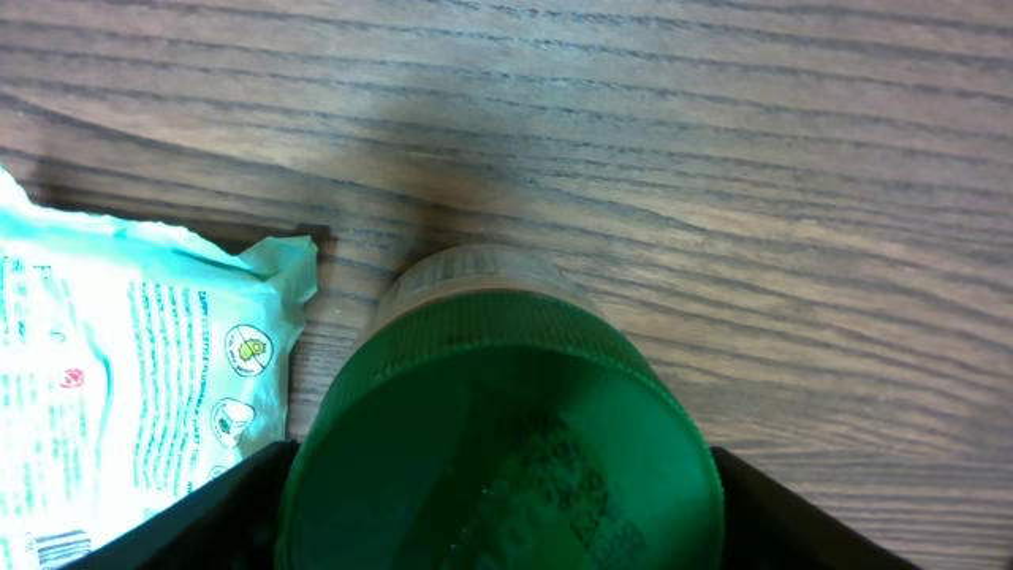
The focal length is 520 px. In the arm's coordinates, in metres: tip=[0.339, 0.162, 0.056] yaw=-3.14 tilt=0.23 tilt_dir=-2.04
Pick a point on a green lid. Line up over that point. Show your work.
Green lid: at (504, 452)
Going straight down, the gripper lands at: (501, 471)
Error right in the image: about -0.002 m
Error up in the image: about 0.018 m
Image right, in the arm's axes = (cos(yaw), sin(yaw)) = (cos(-3.14), sin(-3.14)) = (-1.000, -0.002)
Image up, in the arm's axes = (-sin(yaw), cos(yaw)) = (0.002, -1.000)
Move = error right * image right + error up * image up = -0.002 * (-1.000, -0.002) + 0.018 * (0.002, -1.000) = (0.002, -0.018) m
Target = tip + move = (0.339, 0.162) + (0.002, -0.018) = (0.341, 0.144) m
Length of the move = sqrt(0.002^2 + (-0.018)^2) = 0.018 m
Lined up before the move (within 0.02 m)? 0.018 < 0.02, so yes
